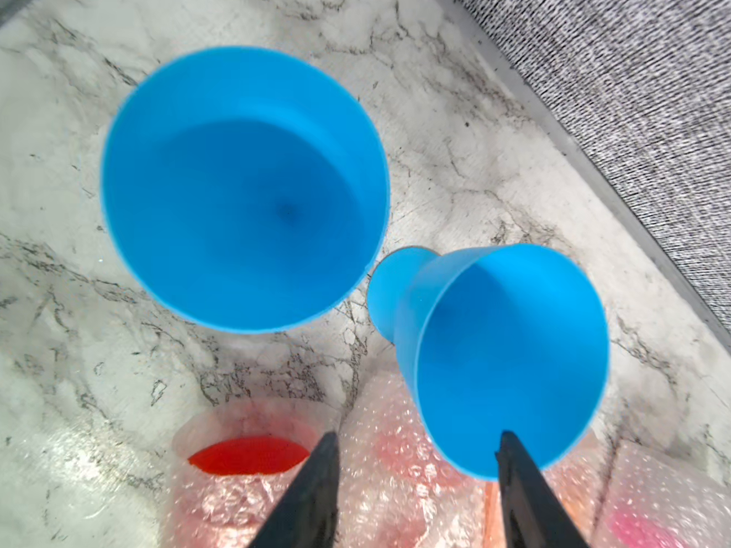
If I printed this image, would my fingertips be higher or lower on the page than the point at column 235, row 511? Higher.
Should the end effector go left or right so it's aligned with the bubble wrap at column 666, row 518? Right.
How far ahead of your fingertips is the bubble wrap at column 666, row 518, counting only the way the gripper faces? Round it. 11 cm.
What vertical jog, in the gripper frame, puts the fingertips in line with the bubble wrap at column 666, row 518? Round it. 24 cm down.
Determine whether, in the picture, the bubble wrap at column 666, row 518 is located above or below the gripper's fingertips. Below.
